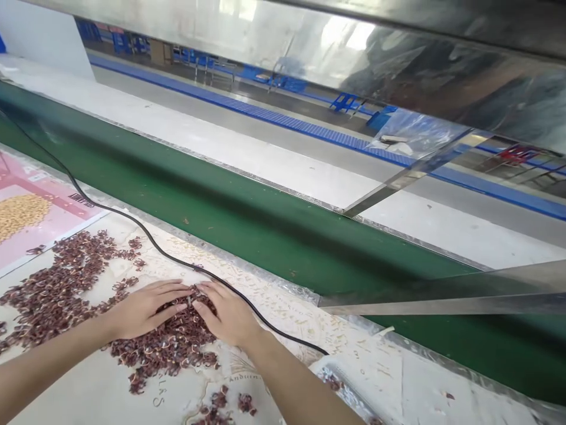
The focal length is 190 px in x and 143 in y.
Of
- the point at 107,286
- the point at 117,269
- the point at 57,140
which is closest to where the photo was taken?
the point at 107,286

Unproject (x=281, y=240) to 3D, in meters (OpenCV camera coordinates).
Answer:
(-0.010, 0.112, 0.583)

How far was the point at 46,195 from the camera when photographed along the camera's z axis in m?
0.355

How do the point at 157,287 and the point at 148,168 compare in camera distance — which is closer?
the point at 157,287

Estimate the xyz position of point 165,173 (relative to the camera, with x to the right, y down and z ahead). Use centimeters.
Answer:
(-41.6, -19.0, 58.5)

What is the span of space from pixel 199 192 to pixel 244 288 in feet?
1.349

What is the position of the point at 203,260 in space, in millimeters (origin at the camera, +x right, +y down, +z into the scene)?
(-193, 159, 428)

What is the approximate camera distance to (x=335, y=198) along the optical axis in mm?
871

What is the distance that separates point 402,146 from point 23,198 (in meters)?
0.997

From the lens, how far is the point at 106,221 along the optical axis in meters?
0.383

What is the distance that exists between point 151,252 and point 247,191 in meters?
0.422

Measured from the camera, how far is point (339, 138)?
3.757 meters

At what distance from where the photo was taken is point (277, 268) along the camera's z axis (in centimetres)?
50.8

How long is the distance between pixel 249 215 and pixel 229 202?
91mm

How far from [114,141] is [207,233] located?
67.5 centimetres

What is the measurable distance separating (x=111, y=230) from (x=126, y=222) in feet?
0.151

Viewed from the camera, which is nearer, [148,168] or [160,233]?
[160,233]

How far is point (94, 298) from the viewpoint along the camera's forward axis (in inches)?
10.80

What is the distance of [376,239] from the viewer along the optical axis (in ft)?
2.545

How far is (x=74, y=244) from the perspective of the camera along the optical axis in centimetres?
30.9

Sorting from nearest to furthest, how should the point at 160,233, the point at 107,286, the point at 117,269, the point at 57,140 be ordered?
the point at 107,286, the point at 117,269, the point at 160,233, the point at 57,140

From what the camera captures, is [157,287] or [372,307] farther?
[372,307]

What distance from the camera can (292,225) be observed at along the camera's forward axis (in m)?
0.650
